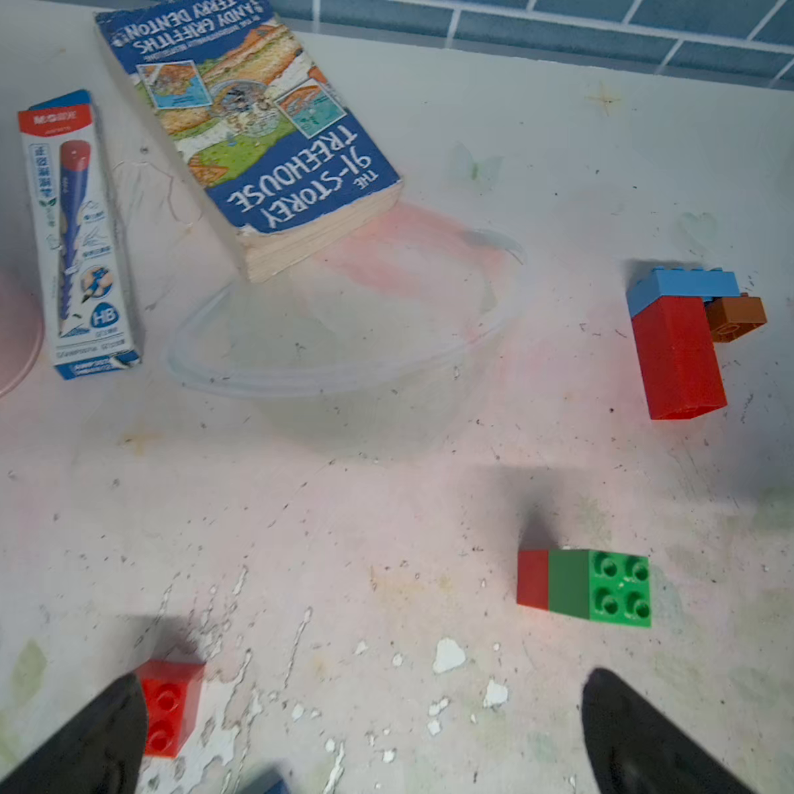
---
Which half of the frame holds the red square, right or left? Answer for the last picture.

left

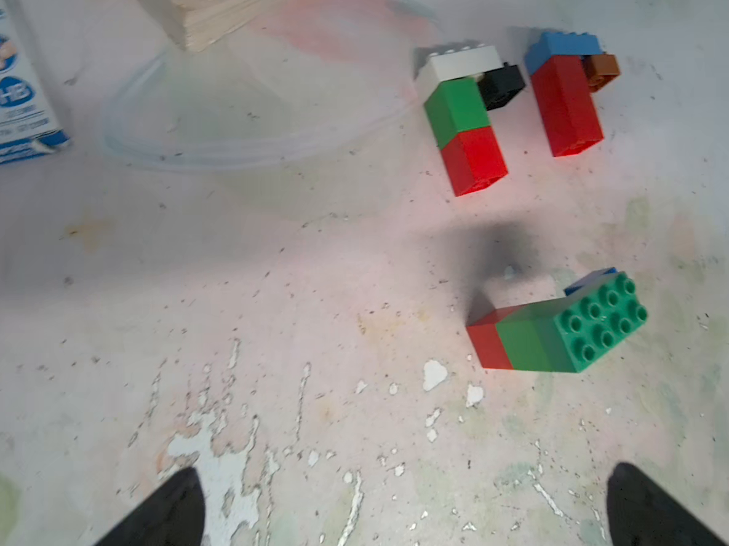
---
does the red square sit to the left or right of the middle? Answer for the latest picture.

right

